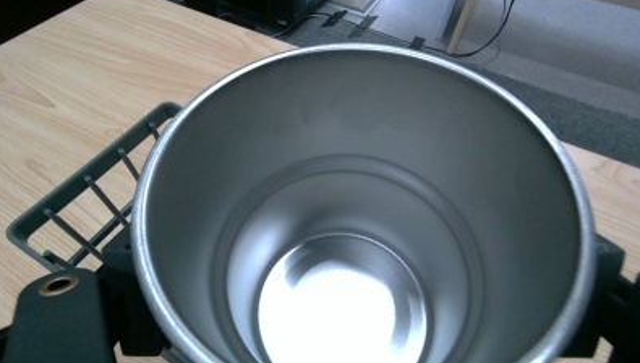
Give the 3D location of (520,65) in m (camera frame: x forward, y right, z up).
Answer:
(1.435, 0.815, 0.471)

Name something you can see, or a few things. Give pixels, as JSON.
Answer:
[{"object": "shiny metal cup", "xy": [366, 219]}]

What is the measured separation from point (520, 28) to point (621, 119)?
595 mm

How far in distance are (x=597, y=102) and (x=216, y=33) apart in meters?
1.482

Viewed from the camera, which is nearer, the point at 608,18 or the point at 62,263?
the point at 62,263

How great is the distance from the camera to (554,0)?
1.755 m

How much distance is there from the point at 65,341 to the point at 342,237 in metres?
0.083

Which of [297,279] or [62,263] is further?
[62,263]

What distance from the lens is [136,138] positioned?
0.560 ft

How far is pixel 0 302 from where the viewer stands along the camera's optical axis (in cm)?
21.7

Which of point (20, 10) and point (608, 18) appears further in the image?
point (608, 18)

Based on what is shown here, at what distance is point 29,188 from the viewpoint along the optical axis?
26.6cm

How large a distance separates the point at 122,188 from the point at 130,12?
0.260 meters

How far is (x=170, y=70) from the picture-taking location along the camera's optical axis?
0.352m

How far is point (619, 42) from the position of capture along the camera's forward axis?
1.559 m

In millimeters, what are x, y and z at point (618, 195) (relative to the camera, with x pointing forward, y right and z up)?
(286, 239, -11)

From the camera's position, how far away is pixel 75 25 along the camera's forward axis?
39.1 centimetres

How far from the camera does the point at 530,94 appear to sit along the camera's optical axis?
4.370 feet
